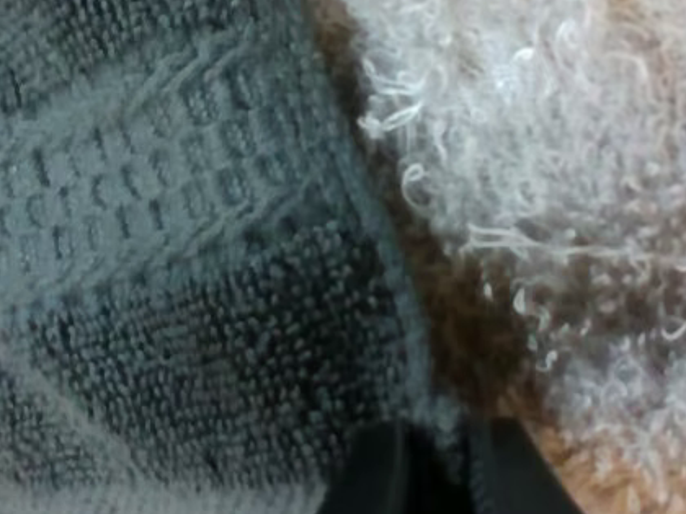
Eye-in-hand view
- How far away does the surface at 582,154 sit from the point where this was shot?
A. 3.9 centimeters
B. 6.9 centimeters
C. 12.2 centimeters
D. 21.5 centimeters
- C
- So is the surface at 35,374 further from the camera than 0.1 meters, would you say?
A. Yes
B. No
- A
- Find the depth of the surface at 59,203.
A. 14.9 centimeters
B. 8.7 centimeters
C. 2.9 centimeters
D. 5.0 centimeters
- A
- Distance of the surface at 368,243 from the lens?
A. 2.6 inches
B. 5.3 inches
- B
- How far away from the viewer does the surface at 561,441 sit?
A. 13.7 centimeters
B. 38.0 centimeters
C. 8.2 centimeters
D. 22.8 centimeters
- A
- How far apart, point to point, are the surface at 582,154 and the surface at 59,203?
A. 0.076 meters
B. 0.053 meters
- A
